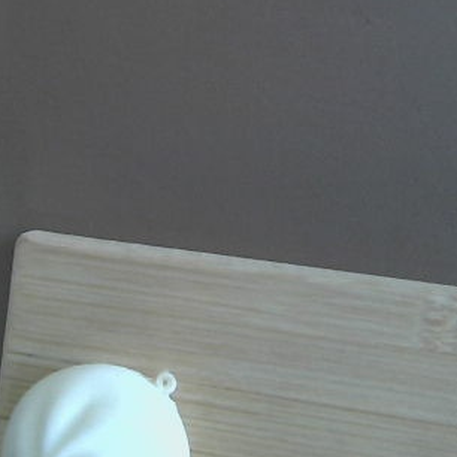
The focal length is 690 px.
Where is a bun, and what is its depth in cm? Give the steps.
Location: (100, 442)
Endpoints: (3, 436), (187, 436)
Apparent size = 187 − 3 = 184 px
Real size ≈ 5.8 cm
Distance = focal length × real size / apparent size = 690 × 5.8 / 184 = 21.8 cm
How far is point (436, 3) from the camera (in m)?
0.240
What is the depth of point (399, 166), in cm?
24.1
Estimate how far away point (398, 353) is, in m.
0.224
